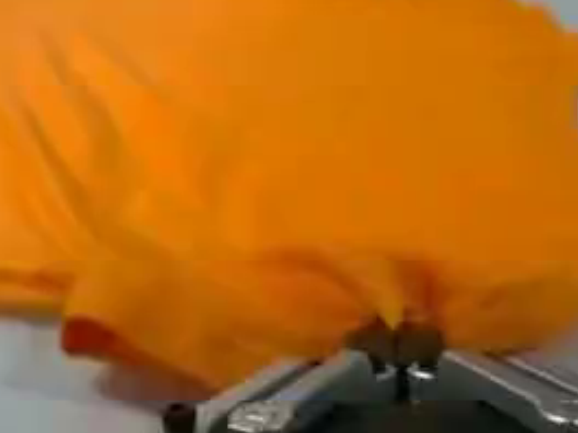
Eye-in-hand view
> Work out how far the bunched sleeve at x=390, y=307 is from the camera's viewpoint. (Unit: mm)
265 mm.
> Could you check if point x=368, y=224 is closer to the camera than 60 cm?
Yep.
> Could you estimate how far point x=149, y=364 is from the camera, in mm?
262 mm.
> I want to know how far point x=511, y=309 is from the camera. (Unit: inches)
10.7 in.
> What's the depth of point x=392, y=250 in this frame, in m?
0.309 m.
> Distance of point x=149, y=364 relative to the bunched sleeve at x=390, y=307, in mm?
87 mm.
